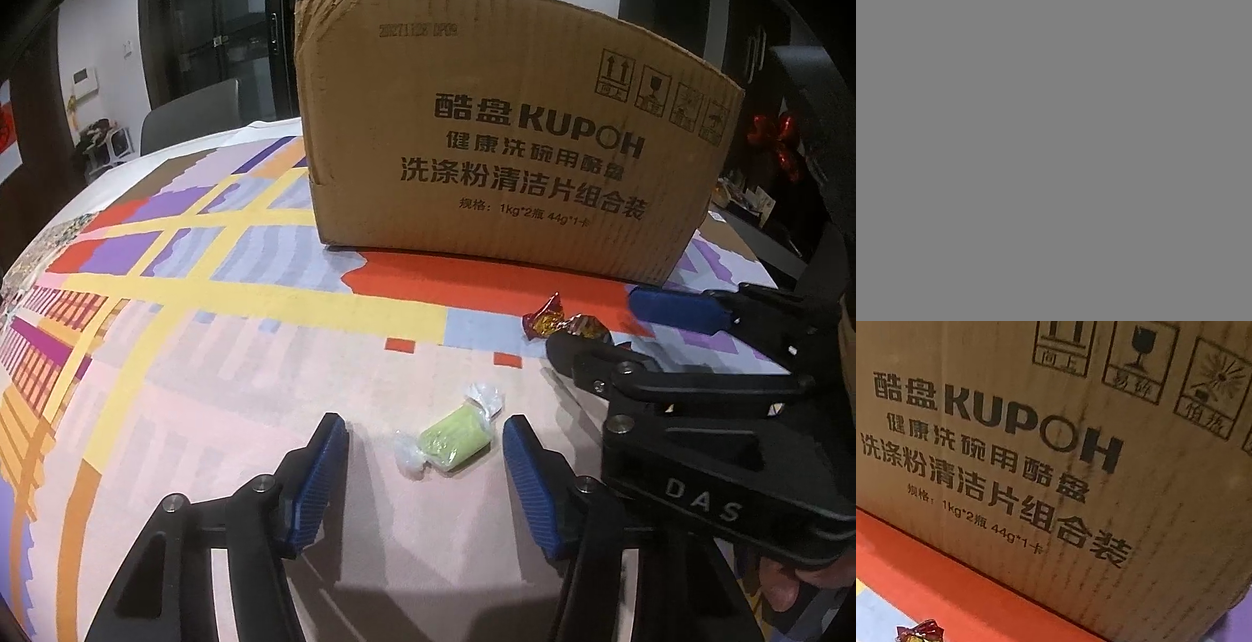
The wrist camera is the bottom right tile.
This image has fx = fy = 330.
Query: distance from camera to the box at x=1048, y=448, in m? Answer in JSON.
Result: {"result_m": 0.112}
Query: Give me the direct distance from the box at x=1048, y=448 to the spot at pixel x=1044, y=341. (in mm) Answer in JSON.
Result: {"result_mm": 36}
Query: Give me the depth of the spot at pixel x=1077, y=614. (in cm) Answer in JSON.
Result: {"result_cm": 14.5}
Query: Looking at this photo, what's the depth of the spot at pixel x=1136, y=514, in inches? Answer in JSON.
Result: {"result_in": 4.3}
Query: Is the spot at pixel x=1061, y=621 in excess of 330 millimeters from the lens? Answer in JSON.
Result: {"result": false}
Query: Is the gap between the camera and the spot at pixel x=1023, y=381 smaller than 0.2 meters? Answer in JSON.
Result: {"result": true}
